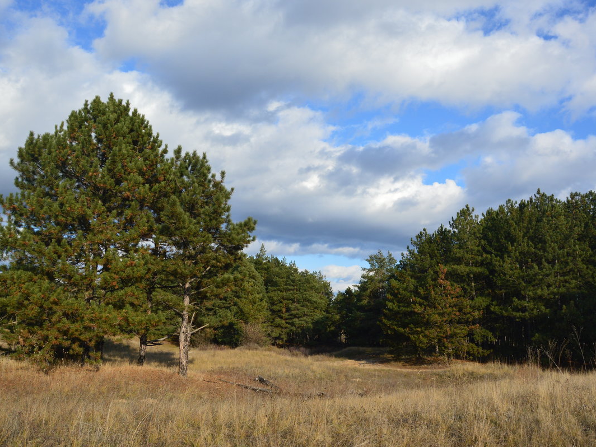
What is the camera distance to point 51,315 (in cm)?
1331

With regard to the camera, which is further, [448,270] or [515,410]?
[448,270]

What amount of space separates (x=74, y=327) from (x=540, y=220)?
3107 cm

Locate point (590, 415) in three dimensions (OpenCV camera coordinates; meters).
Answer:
(3.87, 2.54, 5.03)

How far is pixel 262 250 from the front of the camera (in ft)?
210

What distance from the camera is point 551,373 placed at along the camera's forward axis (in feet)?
38.0

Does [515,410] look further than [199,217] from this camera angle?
No

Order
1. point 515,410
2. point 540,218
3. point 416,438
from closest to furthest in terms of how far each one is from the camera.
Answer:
point 416,438, point 515,410, point 540,218

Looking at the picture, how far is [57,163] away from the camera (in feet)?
50.7

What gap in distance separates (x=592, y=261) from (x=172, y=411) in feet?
96.1

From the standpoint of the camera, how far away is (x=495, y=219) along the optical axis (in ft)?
110

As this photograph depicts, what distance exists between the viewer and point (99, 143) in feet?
54.9

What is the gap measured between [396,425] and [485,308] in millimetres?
30382

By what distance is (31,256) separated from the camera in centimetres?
1383

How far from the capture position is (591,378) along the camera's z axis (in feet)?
30.6

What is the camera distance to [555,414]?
5.22 m

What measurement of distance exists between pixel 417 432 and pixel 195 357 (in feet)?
82.7

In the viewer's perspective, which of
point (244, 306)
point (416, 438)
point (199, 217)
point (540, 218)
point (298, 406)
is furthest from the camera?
point (244, 306)

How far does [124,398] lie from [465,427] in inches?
352

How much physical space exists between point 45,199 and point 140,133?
512 cm

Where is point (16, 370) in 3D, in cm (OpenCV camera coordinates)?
(-884, 463, 1243)

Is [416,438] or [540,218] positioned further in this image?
[540,218]

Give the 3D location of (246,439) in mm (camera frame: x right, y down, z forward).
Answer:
(-633, 2653, 4779)
